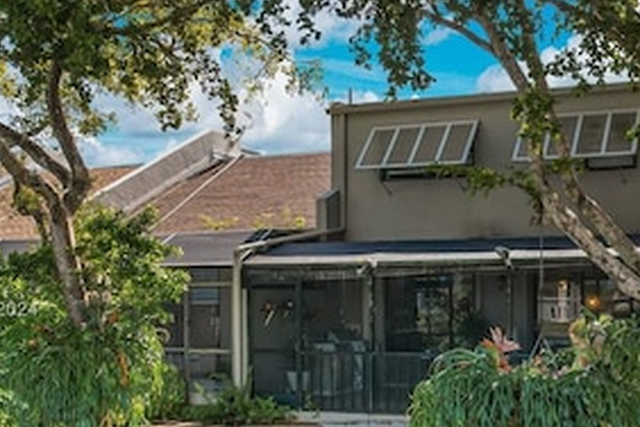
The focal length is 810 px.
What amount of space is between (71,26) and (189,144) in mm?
15500

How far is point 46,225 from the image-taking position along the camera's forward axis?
35.1ft

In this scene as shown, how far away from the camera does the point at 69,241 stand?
10.2 m

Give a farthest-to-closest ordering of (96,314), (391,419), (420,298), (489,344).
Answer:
(420,298)
(391,419)
(96,314)
(489,344)

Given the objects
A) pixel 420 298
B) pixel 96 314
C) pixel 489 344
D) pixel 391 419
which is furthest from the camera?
pixel 420 298

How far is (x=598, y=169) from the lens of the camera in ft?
43.5

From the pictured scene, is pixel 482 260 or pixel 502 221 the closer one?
pixel 482 260

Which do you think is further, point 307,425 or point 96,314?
point 307,425

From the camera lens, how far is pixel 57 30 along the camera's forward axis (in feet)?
26.6

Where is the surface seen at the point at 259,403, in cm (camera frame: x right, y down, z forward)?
(-95, 308, 1319)

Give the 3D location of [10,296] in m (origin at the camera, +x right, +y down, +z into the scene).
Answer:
(-3.40, 0.98, 9.84)

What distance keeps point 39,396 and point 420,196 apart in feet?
26.0

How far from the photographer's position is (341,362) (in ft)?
42.0

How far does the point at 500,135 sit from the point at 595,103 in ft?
5.93

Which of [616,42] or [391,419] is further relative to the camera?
[391,419]

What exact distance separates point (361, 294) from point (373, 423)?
10.2ft

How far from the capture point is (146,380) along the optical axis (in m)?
9.72

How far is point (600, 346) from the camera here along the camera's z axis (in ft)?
21.1

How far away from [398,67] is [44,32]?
320 cm

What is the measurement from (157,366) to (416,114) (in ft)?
24.9

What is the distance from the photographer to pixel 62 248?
1014 cm

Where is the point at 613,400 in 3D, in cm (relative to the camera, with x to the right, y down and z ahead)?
(238, 151, 615)

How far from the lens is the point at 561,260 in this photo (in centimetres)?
1110
